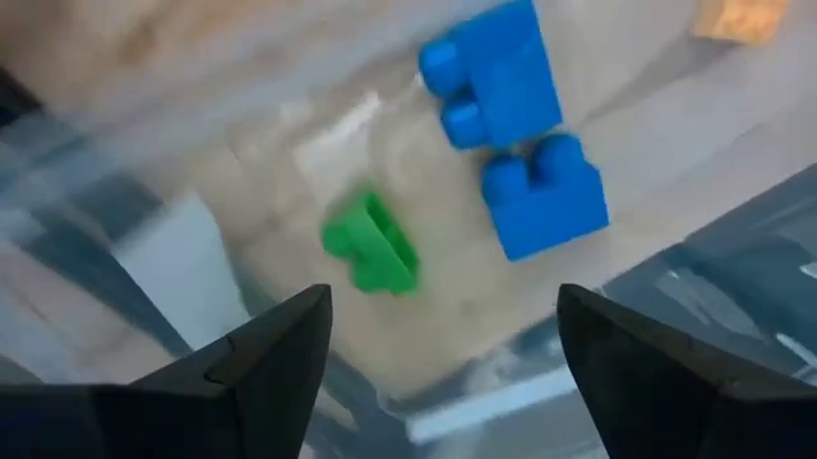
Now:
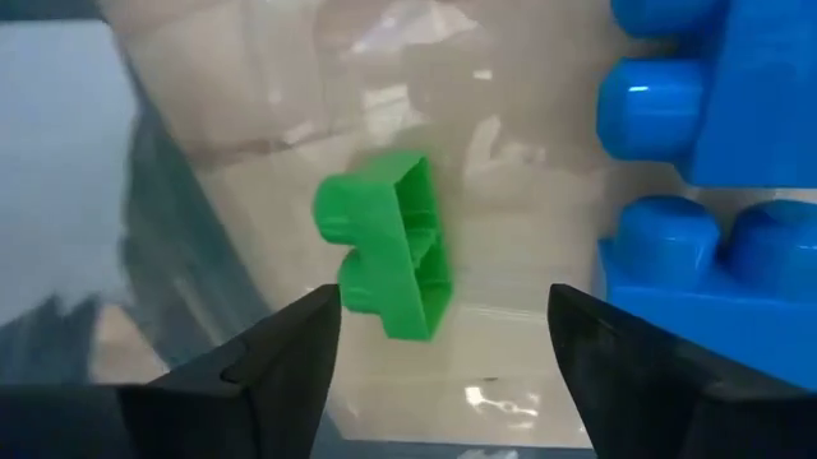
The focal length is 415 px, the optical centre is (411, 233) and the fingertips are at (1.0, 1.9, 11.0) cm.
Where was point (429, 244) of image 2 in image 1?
[396, 233]
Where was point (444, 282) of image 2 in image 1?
[412, 250]
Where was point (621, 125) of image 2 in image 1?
[454, 137]
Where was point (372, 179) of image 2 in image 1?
[351, 214]
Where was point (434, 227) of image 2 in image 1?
[392, 221]
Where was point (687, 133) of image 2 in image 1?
[482, 129]
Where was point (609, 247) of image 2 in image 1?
[485, 196]
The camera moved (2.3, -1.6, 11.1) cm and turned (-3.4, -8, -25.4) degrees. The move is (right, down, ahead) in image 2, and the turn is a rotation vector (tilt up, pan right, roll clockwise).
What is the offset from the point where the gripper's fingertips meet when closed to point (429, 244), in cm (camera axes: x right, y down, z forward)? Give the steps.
Same point in image 1: (396, 233)
Lens distortion: small
Without the rotation = (396, 233) rotated by (3.4, 8, 25.4) degrees = (459, 215)
Disparity in x = 459 - 429 = 30 px
Pixels from centre = 459 - 411 = 48 px
Depth = (focal length * move right - pixels from centre * move ahead) / disparity = (415 * 2.3 - 48 * 11.1) / 30 = (954.5 - 532.8) / 30 = 421.7 / 30 = 14.1 cm
Right of the camera = (x - centre x) * depth / focal length = (429 - 411) * 14.1 / 415 = 0.6 cm
Down from the camera = (y - centre y) * depth / focal length = (244 - 233) * 14.1 / 415 = 0.4 cm
Offset = (right, down, depth) - fingertips = (0.6, 0.4, 14.1) - (1.0, 1.9, 11.0) = (-0.4, -1.5, 3.1) cm
Between the fingers? no
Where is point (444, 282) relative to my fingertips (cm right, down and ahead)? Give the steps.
Same point in image 1: (412, 250)
Lens distortion: small
Without the rotation = (412, 250) rotated by (3.4, 8, 25.4) degrees = (466, 238)
Disparity in y = 238 - 282 = -44 px
Pixels from centre = 238 - 233 = 5 px
Depth = (focal length * move down - pixels from centre * move ahead) / disparity = (415 * (-1.6) - 5 * 11.1) / (-44) = (-664 - 55.5) / (-44) = -719.5 / (-44) = 16.4 cm
Right of the camera = (x - centre x) * depth / focal length = (444 - 411) * 16.4 / 415 = 1.3 cm
Down from the camera = (y - centre y) * depth / focal length = (282 - 233) * 16.4 / 415 = 1.9 cm
Offset = (right, down, depth) - fingertips = (1.3, 1.9, 16.4) - (1.0, 1.9, 11.0) = (0.3, 0.0, 5.4) cm
Between the fingers? no
